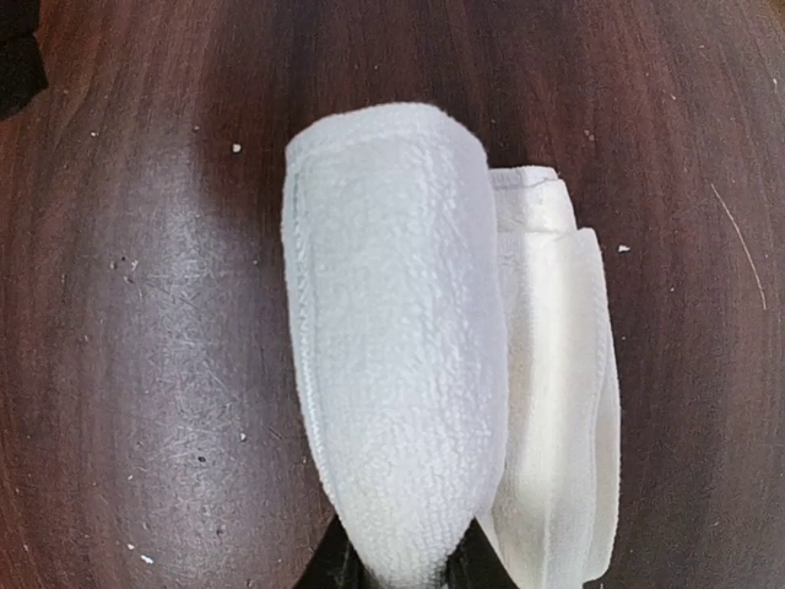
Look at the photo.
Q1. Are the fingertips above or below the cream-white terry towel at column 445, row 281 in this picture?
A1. below

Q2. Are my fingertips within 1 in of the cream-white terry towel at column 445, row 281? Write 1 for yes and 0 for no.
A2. 0

